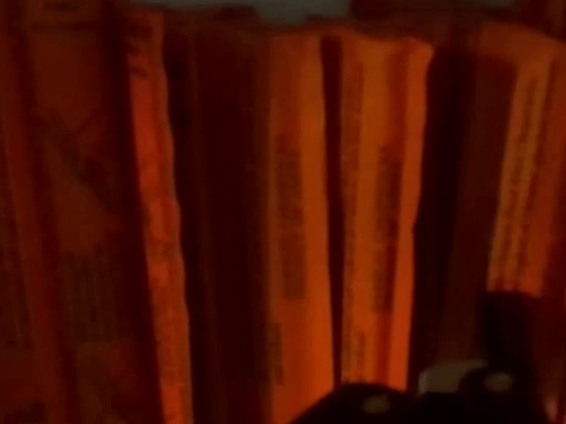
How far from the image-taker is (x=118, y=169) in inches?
6.43

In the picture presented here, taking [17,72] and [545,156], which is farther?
[17,72]

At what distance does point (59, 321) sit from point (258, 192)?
0.051 metres

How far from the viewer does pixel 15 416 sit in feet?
0.636

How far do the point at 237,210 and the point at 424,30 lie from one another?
0.048 metres

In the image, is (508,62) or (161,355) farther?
(161,355)

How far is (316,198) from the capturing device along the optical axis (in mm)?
152

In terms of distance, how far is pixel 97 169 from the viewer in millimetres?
164

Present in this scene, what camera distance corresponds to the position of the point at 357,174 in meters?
0.148

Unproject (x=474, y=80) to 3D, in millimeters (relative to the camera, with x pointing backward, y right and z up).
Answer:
(-140, 33, 23)

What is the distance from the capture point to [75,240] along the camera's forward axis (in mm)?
168

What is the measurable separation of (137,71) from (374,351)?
2.61 inches

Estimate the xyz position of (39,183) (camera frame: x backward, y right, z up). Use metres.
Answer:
(-0.167, -0.045, 0.005)

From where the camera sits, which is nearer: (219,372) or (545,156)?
(545,156)

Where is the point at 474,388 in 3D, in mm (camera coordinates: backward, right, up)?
(-122, 29, -27)

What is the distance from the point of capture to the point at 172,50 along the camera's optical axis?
152 millimetres

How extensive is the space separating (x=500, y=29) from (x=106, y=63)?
71mm

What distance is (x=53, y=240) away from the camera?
0.559 ft

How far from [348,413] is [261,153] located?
0.055 metres

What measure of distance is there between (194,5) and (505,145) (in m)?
0.071

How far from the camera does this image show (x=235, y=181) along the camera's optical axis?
0.520 ft
